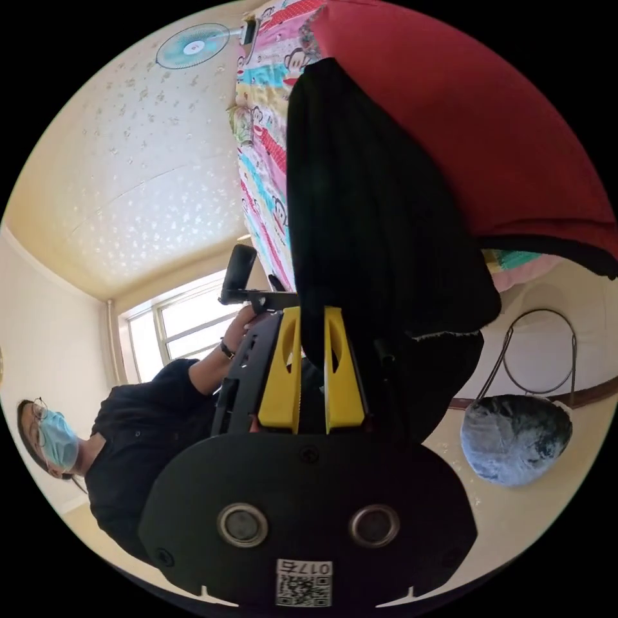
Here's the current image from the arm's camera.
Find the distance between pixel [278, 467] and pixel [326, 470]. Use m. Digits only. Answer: 0.014
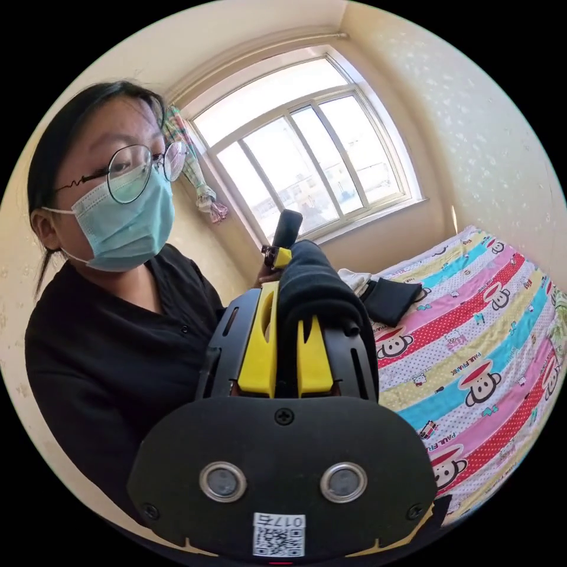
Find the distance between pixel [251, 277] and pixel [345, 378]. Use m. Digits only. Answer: 1.315
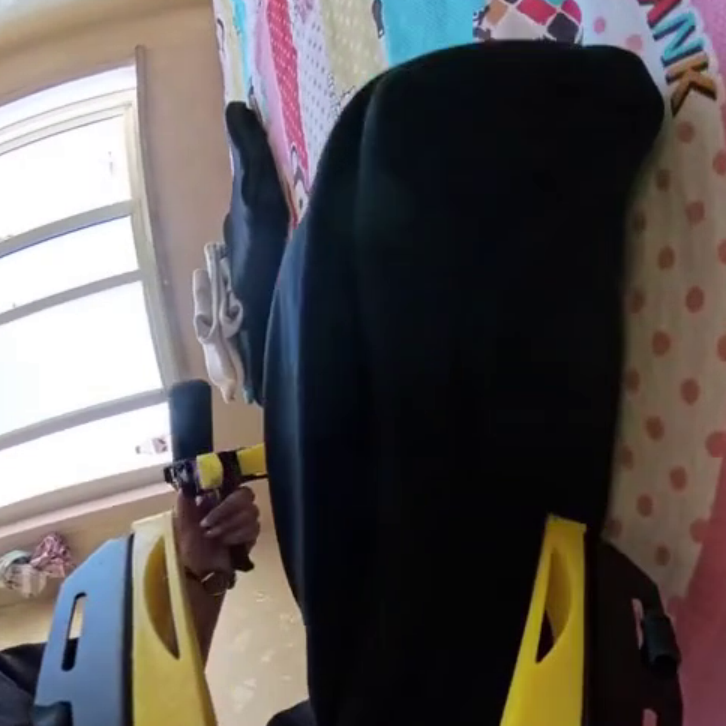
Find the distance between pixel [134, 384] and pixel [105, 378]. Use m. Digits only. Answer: 0.095
